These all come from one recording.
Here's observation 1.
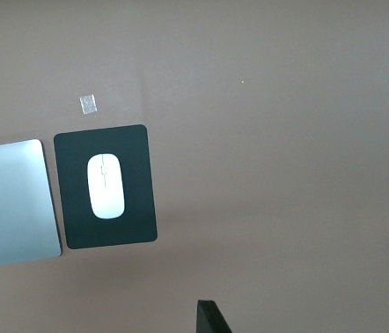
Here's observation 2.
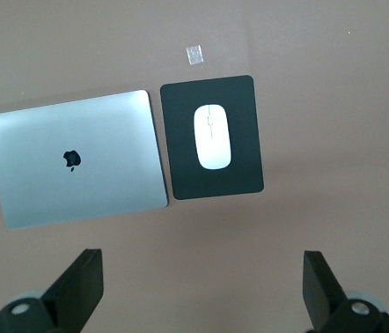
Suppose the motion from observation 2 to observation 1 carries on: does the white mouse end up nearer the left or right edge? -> left
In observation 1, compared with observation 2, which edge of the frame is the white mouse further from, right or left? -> right
